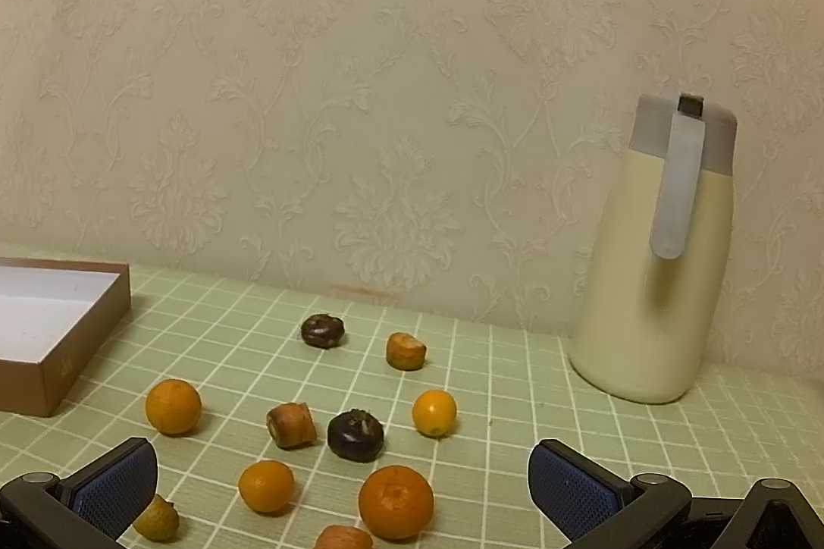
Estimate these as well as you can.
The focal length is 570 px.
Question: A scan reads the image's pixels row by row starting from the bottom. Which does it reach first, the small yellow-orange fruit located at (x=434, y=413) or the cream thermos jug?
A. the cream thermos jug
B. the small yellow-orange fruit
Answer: B

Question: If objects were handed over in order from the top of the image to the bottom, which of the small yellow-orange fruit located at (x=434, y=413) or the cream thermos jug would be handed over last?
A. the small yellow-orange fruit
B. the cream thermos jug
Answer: A

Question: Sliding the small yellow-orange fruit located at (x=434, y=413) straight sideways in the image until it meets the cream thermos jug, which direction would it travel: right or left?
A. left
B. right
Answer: B

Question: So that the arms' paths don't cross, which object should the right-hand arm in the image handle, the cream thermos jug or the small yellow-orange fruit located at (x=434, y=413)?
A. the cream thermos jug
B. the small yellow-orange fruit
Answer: A

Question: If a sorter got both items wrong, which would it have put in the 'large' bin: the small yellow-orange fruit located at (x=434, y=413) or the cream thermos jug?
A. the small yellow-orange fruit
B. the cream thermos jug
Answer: A

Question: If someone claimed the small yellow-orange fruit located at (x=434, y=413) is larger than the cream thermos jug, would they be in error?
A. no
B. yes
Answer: B

